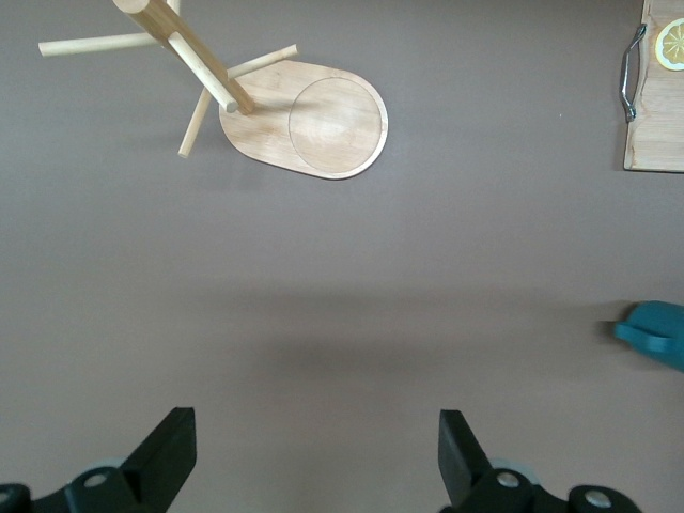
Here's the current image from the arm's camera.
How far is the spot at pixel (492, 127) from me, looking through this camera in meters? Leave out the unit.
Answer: 0.535
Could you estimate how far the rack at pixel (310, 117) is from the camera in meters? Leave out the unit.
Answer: 0.529
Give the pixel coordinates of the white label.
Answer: not visible
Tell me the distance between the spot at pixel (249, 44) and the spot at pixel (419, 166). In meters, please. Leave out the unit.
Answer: 0.267
